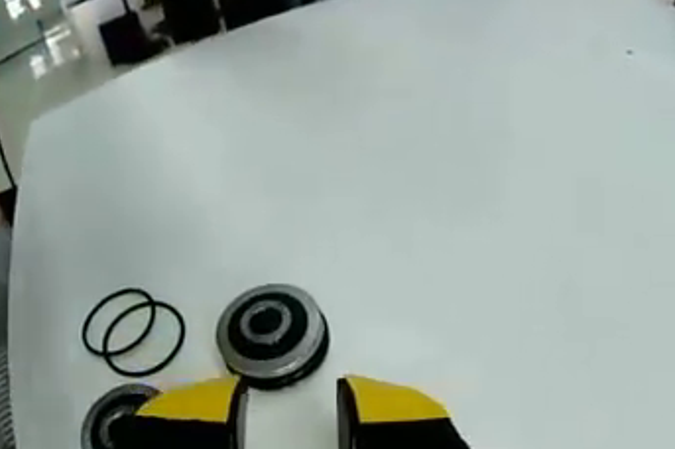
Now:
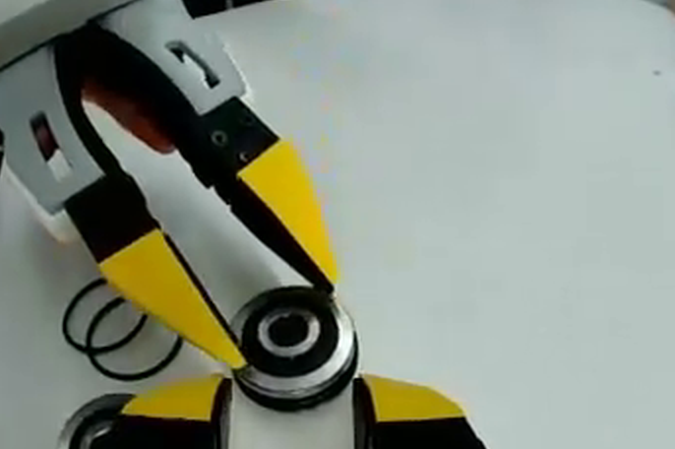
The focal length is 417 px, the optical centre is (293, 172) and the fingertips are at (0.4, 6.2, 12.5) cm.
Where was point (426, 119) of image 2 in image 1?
[400, 125]
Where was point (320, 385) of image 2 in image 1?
[293, 365]
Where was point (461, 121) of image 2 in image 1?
[433, 123]
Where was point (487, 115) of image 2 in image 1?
[458, 114]
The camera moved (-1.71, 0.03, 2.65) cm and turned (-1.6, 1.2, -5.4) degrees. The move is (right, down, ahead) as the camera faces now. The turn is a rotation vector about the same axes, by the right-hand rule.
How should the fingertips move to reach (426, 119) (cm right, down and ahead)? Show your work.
Same point in image 1: (400, 125)
Lens distortion: too large to triangulate
Depth by eye ≈ 26.2 cm
Right of the camera ≈ 8.7 cm
Down from the camera ≈ -3.5 cm
From the fingertips = (right, down, depth) - fingertips = (8.7, -3.5, 26.2) - (0.4, 6.2, 12.5) = (8.3, -9.7, 13.7) cm
Would the fingertips close on that exact spot? no
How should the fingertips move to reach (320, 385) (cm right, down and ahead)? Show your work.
Same point in image 1: (293, 365)
Lens distortion: too large to triangulate
Depth by eye ≈ 11.2 cm
Right of the camera ≈ 0.8 cm
Down from the camera ≈ 6.3 cm
From the fingertips = (right, down, depth) - fingertips = (0.8, 6.3, 11.2) - (0.4, 6.2, 12.5) = (0.4, 0.1, -1.3) cm
Would the fingertips close on that exact spot? yes
